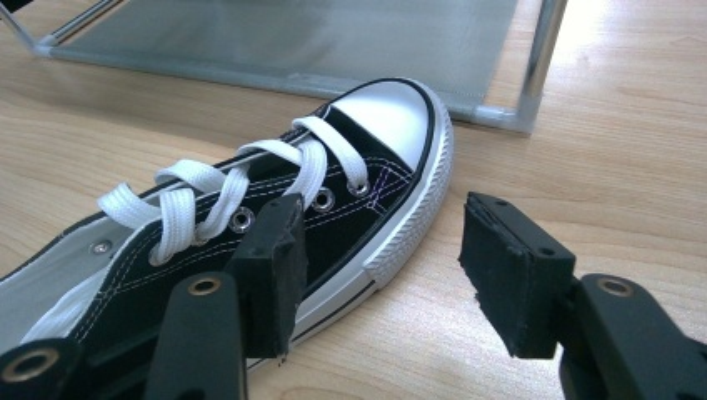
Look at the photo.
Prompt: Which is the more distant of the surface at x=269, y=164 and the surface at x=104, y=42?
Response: surface at x=104, y=42

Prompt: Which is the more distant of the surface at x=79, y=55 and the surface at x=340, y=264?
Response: surface at x=79, y=55

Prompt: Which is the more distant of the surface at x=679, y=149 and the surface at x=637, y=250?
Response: surface at x=679, y=149

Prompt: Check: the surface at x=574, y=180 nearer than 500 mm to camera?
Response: Yes

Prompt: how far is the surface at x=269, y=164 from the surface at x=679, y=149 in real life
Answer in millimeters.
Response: 213

